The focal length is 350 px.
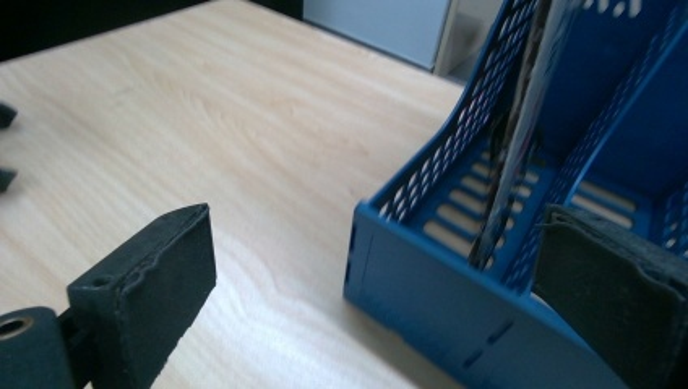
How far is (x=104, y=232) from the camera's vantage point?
0.871ft

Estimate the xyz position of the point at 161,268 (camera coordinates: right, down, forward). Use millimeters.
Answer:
(-35, 14, 67)

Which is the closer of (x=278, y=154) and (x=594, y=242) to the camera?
(x=594, y=242)

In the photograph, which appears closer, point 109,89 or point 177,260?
point 177,260

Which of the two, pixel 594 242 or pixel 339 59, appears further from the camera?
pixel 339 59

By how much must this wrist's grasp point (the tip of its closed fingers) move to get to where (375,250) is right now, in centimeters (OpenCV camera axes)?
(0.8, 2.3, 7.0)

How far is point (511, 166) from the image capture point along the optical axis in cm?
17.3

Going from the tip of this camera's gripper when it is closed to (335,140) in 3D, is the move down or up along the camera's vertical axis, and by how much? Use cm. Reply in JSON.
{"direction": "up", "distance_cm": 6.1}

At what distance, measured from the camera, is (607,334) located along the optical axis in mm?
69

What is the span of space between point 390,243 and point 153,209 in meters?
0.208

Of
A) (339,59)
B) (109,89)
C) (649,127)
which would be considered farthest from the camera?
(339,59)

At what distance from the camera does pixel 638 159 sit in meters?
0.304

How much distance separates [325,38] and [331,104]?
0.172m

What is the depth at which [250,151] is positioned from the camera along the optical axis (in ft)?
1.100

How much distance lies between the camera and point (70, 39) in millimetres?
1278

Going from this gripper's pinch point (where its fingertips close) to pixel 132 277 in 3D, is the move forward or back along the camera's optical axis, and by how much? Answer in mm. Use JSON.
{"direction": "back", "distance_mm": 52}

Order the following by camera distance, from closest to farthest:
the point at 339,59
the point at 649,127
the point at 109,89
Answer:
the point at 649,127
the point at 109,89
the point at 339,59

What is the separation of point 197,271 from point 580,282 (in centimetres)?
8.4

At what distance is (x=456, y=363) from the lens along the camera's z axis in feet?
0.653

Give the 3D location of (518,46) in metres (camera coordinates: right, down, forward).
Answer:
(0.139, -0.118, 0.278)

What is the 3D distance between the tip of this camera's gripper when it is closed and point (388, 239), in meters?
0.061

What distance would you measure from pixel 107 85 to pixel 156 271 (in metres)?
0.427

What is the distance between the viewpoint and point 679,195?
0.282 meters

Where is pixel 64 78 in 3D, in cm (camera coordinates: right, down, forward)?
(-31.9, -13.2, 40.0)

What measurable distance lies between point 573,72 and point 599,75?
19 millimetres

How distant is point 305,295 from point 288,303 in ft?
0.043

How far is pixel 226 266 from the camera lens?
0.827 feet
